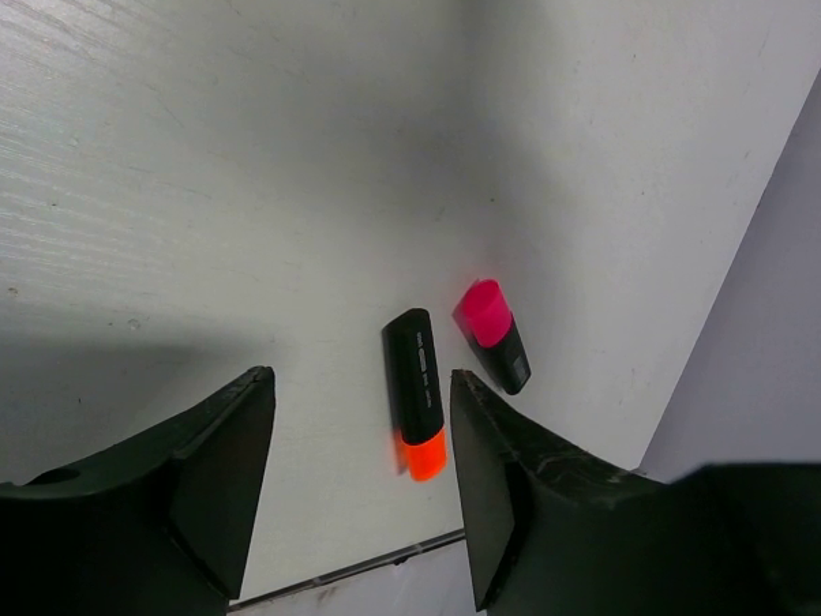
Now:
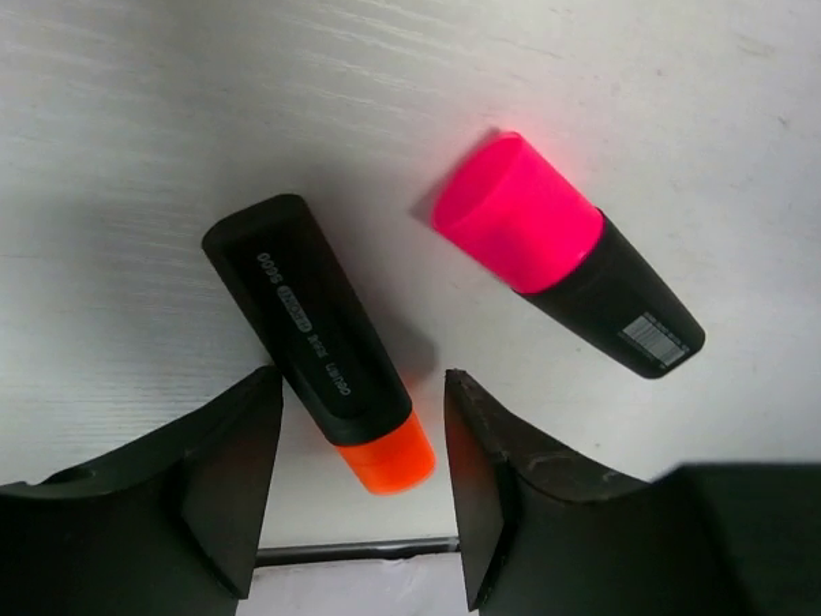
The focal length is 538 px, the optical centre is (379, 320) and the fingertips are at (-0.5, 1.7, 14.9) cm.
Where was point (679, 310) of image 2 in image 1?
[525, 355]
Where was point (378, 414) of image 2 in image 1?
[433, 422]
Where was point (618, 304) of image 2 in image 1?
[513, 351]
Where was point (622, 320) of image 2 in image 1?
[513, 359]
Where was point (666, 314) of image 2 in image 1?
[523, 356]
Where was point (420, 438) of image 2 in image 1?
[443, 440]
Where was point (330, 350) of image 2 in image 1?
[428, 382]
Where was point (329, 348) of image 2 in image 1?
[428, 380]
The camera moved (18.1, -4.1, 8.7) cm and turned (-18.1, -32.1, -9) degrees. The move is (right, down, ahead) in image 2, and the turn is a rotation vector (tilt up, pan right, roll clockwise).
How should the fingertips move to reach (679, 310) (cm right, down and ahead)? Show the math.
Same point in image 1: (525, 355)
Lens distortion: small
Without the rotation = (525, 355) rotated by (18.1, 32.1, 9) degrees = (979, 221)
Parallax in x = 979 - 679 = 300 px
Pixels from centre = 979 - 379 = 600 px
Depth = (focal length * move right - pixels from centre * move ahead) / parallax = (538 * 18.1 - 600 * 8.7) / 300 = (9737.8 - 5220) / 300 = 4517.8 / 300 = 15.1 cm
Right of the camera = (x - centre x) * depth / focal length = (679 - 379) * 15.1 / 538 = 8.4 cm
Down from the camera = (y - centre y) * depth / focal length = (310 - 320) * 15.1 / 538 = -0.3 cm
From the fingertips = (right, down, depth) - fingertips = (8.4, -0.3, 15.1) - (-0.5, 1.7, 14.9) = (8.9, -2.0, 0.2) cm
Would closing now pinch that exact spot? no
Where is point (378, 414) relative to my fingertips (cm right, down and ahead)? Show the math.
Same point in image 1: (433, 422)
Lens distortion: small
Without the rotation = (433, 422) rotated by (18.1, 32.1, 9) degrees = (786, 287)
Parallax in x = 786 - 378 = 408 px
Pixels from centre = 786 - 379 = 407 px
Depth = (focal length * move right - pixels from centre * move ahead) / parallax = (538 * 18.1 - 407 * 8.7) / 408 = (9737.8 - 3540.9) / 408 = 6196.9 / 408 = 15.2 cm
Right of the camera = (x - centre x) * depth / focal length = (378 - 379) * 15.2 / 538 = 0.0 cm
Down from the camera = (y - centre y) * depth / focal length = (414 - 320) * 15.2 / 538 = 2.7 cm
From the fingertips = (right, down, depth) - fingertips = (0.0, 2.7, 15.2) - (-0.5, 1.7, 14.9) = (0.5, 1.0, 0.3) cm
Would closing now pinch that exact spot? yes
